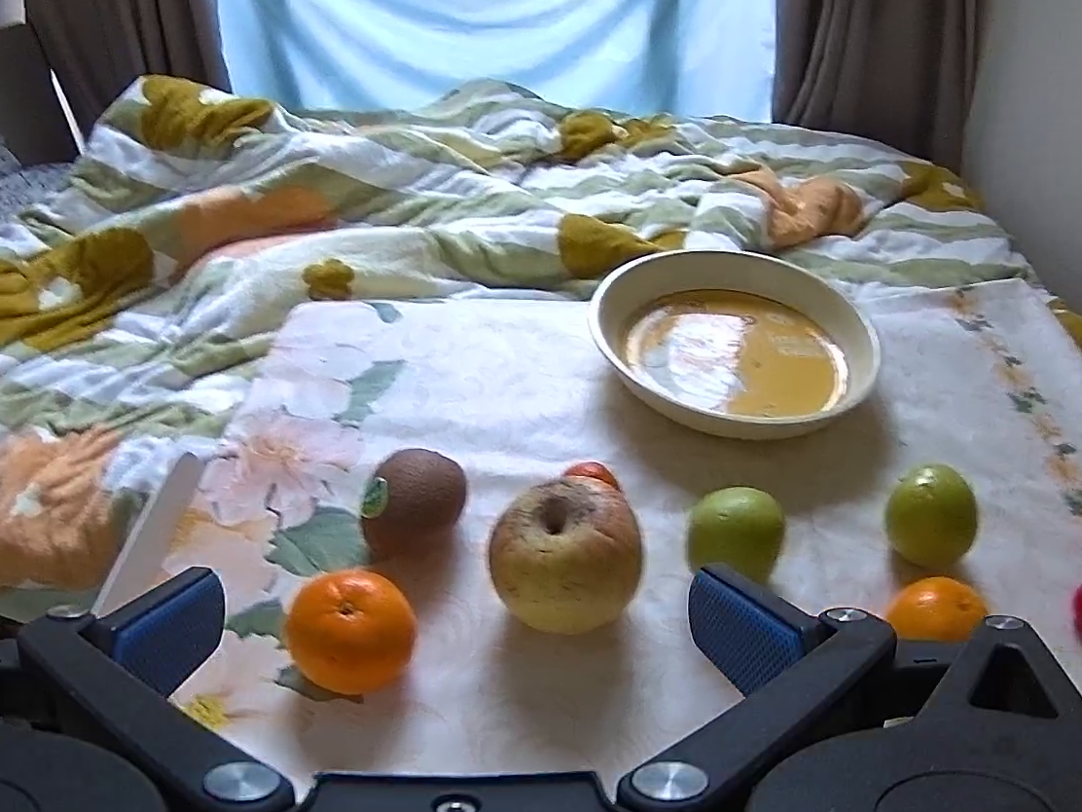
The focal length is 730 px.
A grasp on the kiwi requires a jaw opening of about 5 cm.
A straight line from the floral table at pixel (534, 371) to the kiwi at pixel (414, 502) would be 16 cm long.
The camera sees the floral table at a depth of 47 cm.
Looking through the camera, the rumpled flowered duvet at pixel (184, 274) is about 99 cm away.
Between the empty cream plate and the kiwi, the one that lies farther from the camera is the empty cream plate.
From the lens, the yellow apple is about 29 cm away.
